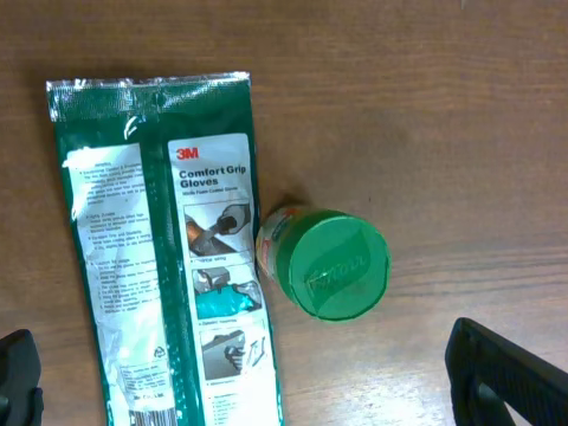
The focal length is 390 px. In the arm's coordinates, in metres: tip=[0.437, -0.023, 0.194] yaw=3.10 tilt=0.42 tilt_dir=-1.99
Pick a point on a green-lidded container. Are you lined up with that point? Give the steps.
Green-lidded container: at (323, 255)
Going straight down, the gripper lands at: (190, 242)
Gap right in the image: about 0.074 m
Gap up in the image: about 0.001 m
Image right, in the arm's axes = (cos(yaw), sin(yaw)) = (cos(3.10), sin(3.10)) = (-0.999, 0.042)
Image up, in the arm's axes = (-sin(yaw), cos(yaw)) = (-0.042, -0.999)
Move = gap right * image right + gap up * image up = 0.074 * (-0.999, 0.042) + 0.001 * (-0.042, -0.999) = (-0.074, 0.002) m
Target = tip + move = (0.437, -0.023) + (-0.074, 0.002) = (0.363, -0.021) m
Distance to move = sqrt((-0.074)^2 + 0.002^2) = 0.074 m
Lined up (within 0.02 m)? 0.074 >= 0.02, so no
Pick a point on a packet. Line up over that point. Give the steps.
Packet: at (155, 135)
Going straight down, the gripper lands at: (190, 242)
Gap right in the image: about -0.024 m
Gap up in the image: about 0.076 m
Image right, in the arm's axes = (cos(yaw), sin(yaw)) = (cos(3.10), sin(3.10)) = (-0.999, 0.042)
Image up, in the arm's axes = (-sin(yaw), cos(yaw)) = (-0.042, -0.999)
Move = gap right * image right + gap up * image up = -0.024 * (-0.999, 0.042) + 0.076 * (-0.042, -0.999) = (0.021, -0.077) m
Target = tip + move = (0.437, -0.023) + (0.021, -0.077) = (0.458, -0.100) m
Distance to move = sqrt(0.021^2 + (-0.077)^2) = 0.080 m
Lined up before the move (within 0.02 m)? 0.080 >= 0.02, so no
